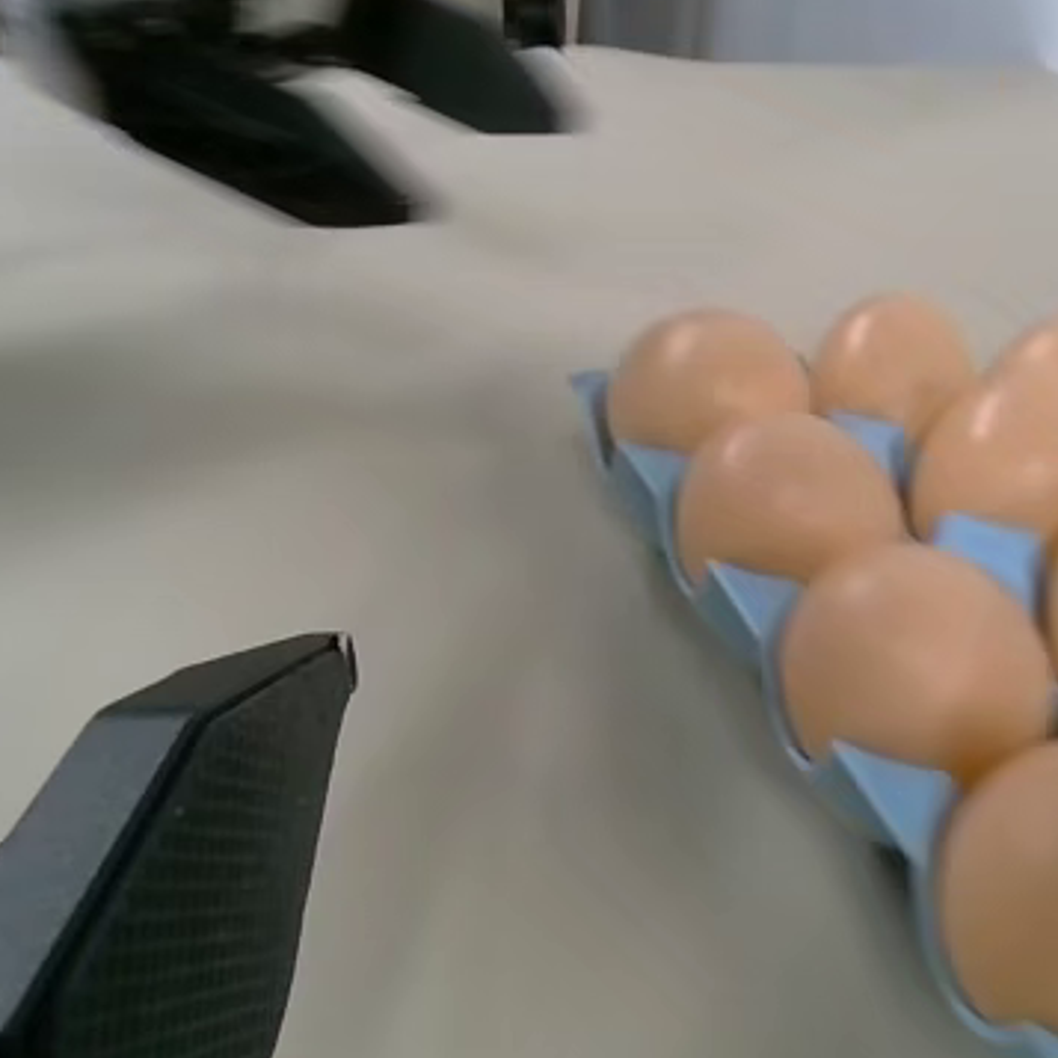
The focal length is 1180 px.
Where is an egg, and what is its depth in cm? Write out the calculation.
Location: (914, 662)
Edge pixels: (784, 636), (1050, 682)
Span in the image = √((1050 − 784)² + (682 − 636)²) = 270 px
Physical span ≈ 4.2 cm
Depth = focal length × physical span ÷ span in the image = 1180 × 4.2 ÷ 270 = 18.4 cm
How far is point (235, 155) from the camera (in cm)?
24.6
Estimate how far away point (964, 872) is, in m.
0.146
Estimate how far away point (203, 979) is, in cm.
7.2
